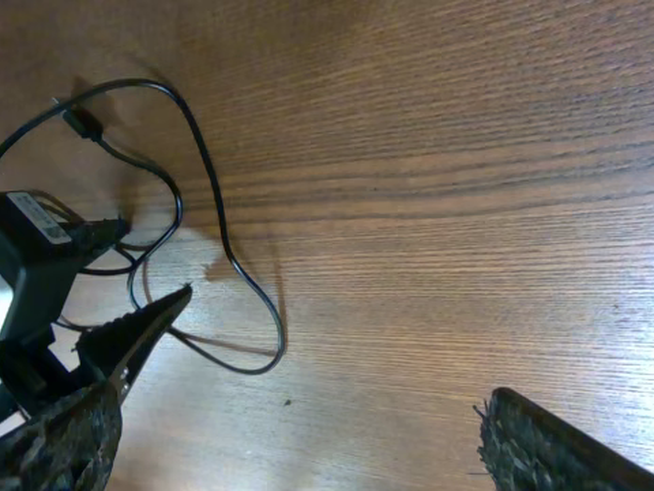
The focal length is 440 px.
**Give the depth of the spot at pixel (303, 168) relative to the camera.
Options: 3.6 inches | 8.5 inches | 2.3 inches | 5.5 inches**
8.5 inches

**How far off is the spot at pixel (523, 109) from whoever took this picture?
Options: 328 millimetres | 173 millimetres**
173 millimetres

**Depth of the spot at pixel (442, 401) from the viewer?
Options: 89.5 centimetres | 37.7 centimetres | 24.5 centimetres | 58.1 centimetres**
24.5 centimetres

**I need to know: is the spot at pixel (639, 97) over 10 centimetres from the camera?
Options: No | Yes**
Yes

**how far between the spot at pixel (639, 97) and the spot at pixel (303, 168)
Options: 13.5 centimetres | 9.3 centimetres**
13.5 centimetres

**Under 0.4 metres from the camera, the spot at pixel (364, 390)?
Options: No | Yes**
Yes

